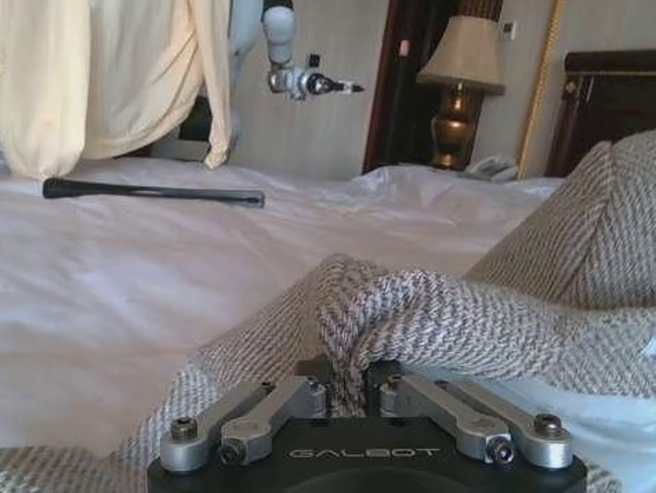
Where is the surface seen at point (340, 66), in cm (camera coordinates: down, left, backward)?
(-124.6, -8.6, -377.9)

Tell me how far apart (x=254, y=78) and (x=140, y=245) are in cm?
307.0

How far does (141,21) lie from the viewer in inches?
48.64

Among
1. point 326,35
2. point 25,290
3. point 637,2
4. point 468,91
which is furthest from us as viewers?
point 326,35

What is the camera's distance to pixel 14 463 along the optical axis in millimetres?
222

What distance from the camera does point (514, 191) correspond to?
5.718 ft

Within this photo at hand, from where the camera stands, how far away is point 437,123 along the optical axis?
8.950 feet

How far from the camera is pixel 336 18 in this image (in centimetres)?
366.6

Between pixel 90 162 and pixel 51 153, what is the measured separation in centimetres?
34.1

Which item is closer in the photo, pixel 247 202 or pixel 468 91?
pixel 247 202

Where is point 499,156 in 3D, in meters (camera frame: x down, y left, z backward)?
(-0.423, -0.807, -2.577)

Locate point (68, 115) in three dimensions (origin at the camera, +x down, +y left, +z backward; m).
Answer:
(-0.247, 0.489, -1.013)

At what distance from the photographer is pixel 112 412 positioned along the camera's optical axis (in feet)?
1.222

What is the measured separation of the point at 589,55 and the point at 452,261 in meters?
1.753

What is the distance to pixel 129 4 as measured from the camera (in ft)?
3.866

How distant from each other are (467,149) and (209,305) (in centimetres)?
245.1

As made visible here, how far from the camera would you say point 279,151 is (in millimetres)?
3776

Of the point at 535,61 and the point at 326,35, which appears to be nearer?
the point at 535,61

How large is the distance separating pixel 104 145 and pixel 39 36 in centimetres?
30.6

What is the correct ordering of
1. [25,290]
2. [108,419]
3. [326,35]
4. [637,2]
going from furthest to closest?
1. [326,35]
2. [637,2]
3. [25,290]
4. [108,419]

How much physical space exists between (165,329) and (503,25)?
8.998 ft

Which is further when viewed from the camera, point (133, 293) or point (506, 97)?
point (506, 97)

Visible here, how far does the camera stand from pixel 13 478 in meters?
0.214
